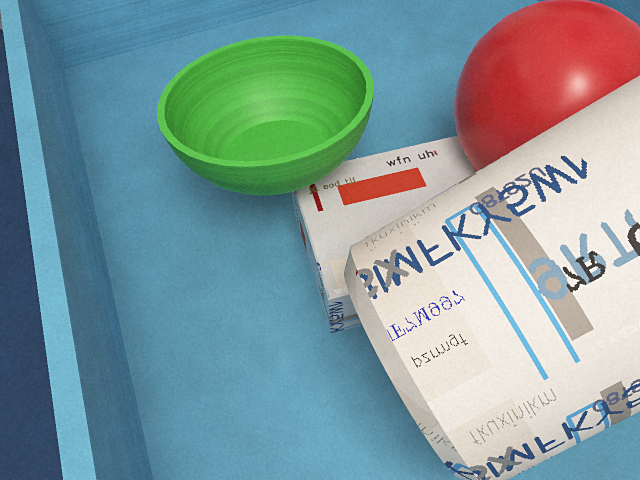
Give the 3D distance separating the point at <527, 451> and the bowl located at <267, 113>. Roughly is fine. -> Measured in 3D, the distance from the point at <527, 451> to the bowl located at <267, 113> is 19 centimeters.
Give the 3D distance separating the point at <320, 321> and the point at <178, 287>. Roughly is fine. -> Measured in 3D, the distance from the point at <320, 321> to the point at <178, 287> is 7 centimeters.
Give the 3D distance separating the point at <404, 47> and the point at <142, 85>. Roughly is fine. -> Measured in 3D, the distance from the point at <404, 47> to the point at <142, 85> is 15 centimeters.
